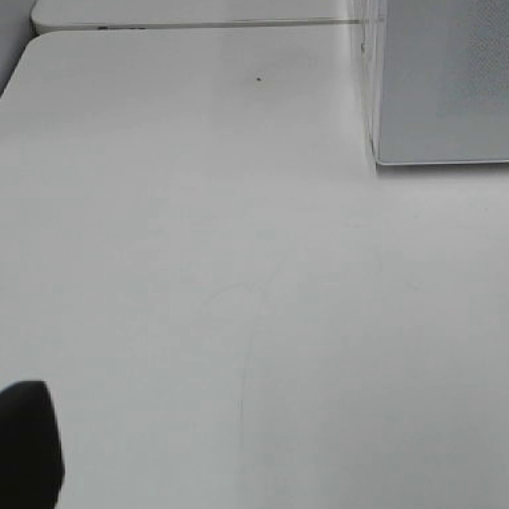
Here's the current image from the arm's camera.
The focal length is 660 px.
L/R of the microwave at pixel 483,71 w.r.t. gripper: right
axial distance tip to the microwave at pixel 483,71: 37 cm
